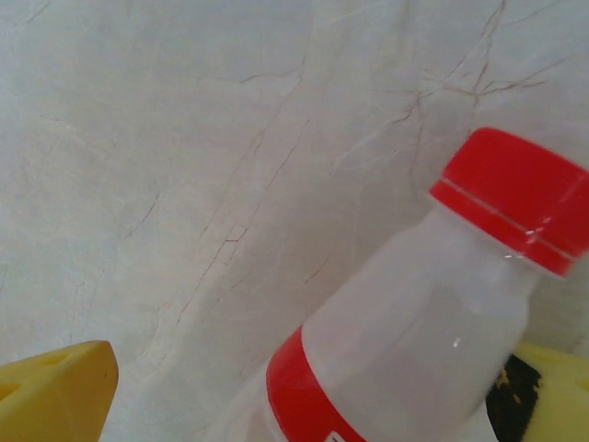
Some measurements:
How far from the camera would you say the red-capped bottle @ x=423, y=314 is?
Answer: Roughly 7.6 centimeters.
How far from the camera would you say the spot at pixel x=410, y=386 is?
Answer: Roughly 7.4 centimeters.
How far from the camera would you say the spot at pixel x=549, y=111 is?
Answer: Roughly 8.1 centimeters.
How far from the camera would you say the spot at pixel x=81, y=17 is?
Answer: Roughly 14.0 centimeters.
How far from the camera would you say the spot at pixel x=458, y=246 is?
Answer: Roughly 7.8 centimeters.
